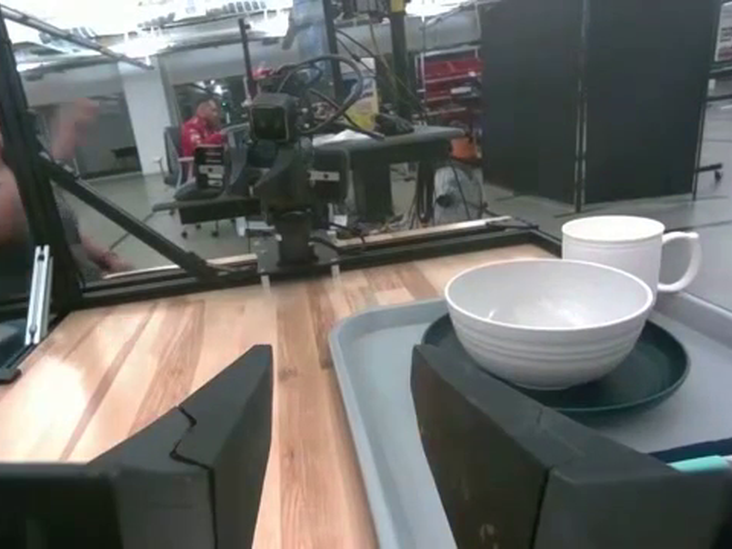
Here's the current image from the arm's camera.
(1) offset fingertips→the dark plate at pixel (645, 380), gripper frame, all three axes
[A] left: 25 cm, down: 14 cm and forward: 22 cm
[B] left: 25 cm, up: 14 cm and forward: 22 cm
[C] right: 25 cm, up: 14 cm and forward: 22 cm
[D] right: 25 cm, down: 14 cm and forward: 22 cm
Solution: D
(2) To center the gripper on the bowl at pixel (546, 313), go left or right?
[A] right
[B] left
Solution: A
(3) What is the forward (approach-axis) distance from the jaw tips to the bowl?
[A] 56 cm
[B] 30 cm
Solution: B
